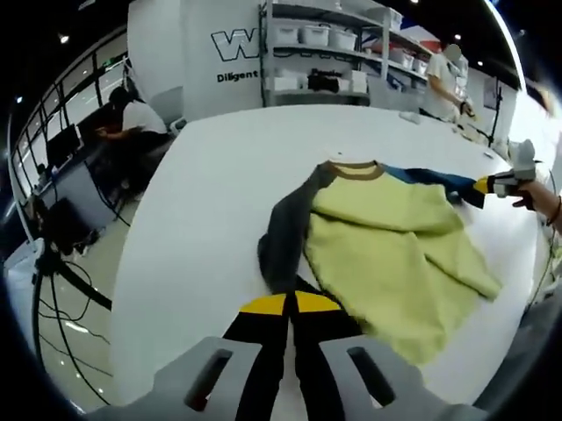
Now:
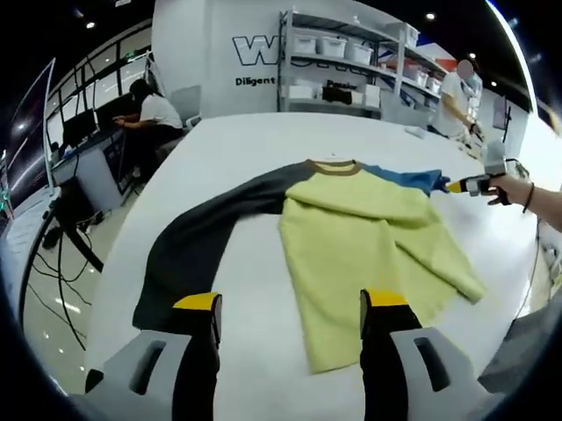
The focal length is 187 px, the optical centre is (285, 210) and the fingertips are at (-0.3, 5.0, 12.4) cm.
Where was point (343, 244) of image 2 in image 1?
[377, 265]
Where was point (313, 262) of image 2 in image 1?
[351, 290]
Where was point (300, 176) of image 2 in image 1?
[321, 182]
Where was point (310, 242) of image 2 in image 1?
[342, 265]
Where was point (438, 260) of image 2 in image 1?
[462, 267]
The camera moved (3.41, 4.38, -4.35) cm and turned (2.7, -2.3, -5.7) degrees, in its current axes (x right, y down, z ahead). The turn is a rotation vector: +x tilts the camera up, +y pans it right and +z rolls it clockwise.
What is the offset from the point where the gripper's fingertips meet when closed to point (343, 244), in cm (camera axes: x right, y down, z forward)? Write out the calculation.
Match in image 1: (377, 265)
Lens distortion: too large to triangulate
Depth by eye ≈ 24.0 cm
Right of the camera ≈ 7.9 cm
Down from the camera ≈ 4.5 cm
From the fingertips = (right, down, depth) - fingertips = (7.9, 4.5, 24.0) - (-0.3, 5.0, 12.4) = (8.2, -0.5, 11.6) cm
Would the fingertips close on that exact spot? no
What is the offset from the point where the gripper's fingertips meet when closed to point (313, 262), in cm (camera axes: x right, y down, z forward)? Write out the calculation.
Match in image 1: (351, 290)
Lens distortion: too large to triangulate
Depth by eye ≈ 22.0 cm
Right of the camera ≈ 3.5 cm
Down from the camera ≈ 6.3 cm
From the fingertips = (right, down, depth) - fingertips = (3.5, 6.3, 22.0) - (-0.3, 5.0, 12.4) = (3.8, 1.3, 9.6) cm
Would the fingertips close on that exact spot? no
